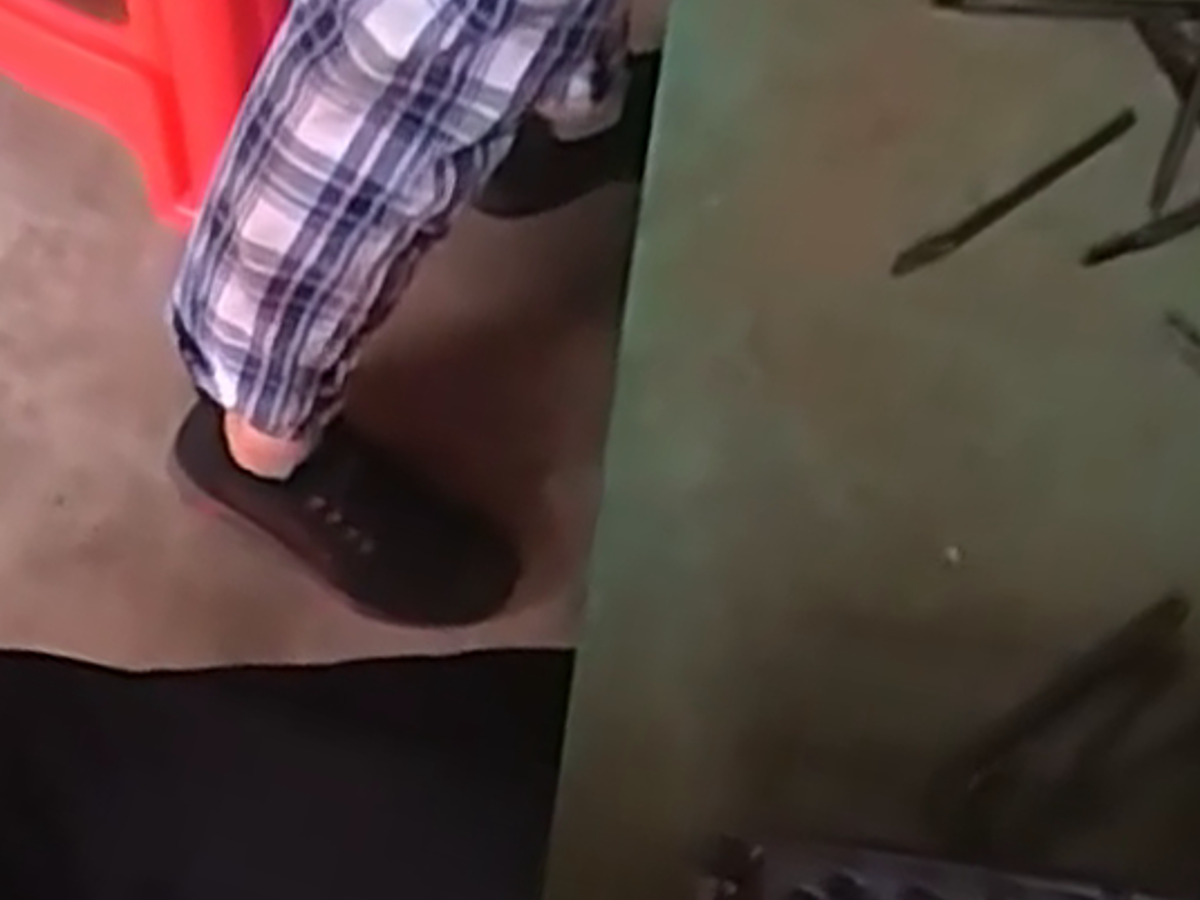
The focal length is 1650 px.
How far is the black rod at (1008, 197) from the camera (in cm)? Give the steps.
Endpoints: (891, 275), (1137, 119)
True size: about 9.7 cm
Size in the image = sqrt((1137 - 891)^2 + (275 - 119)^2) = 291 px
Depth = focal length * true size / size in the image = 1650 * 9.7 / 291 = 55.0 cm
